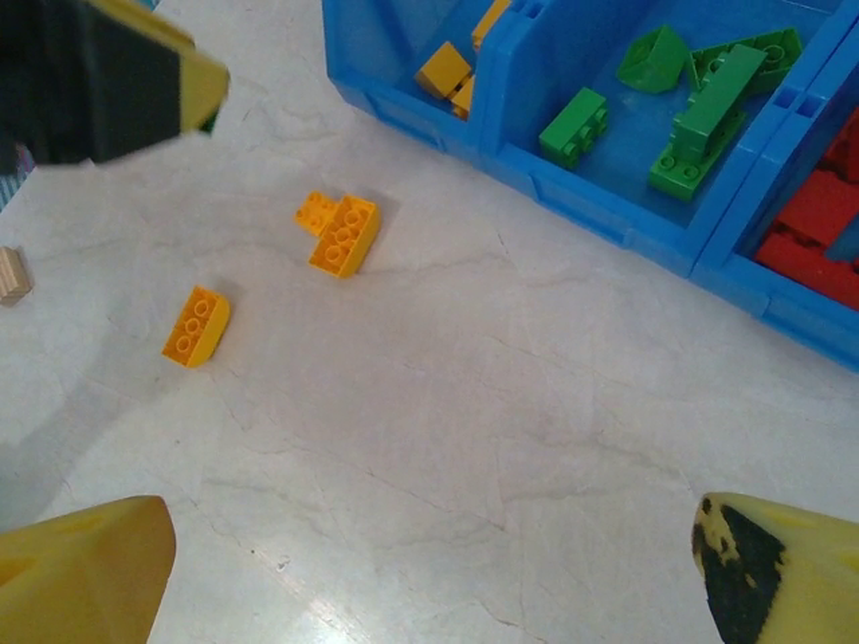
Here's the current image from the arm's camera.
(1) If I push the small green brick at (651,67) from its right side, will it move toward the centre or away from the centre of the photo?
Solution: toward the centre
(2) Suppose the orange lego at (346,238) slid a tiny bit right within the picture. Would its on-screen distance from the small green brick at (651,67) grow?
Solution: no
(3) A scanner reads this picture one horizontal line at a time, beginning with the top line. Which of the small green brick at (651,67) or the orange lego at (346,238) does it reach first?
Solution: the small green brick
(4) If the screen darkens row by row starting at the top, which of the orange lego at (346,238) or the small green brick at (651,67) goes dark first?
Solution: the small green brick
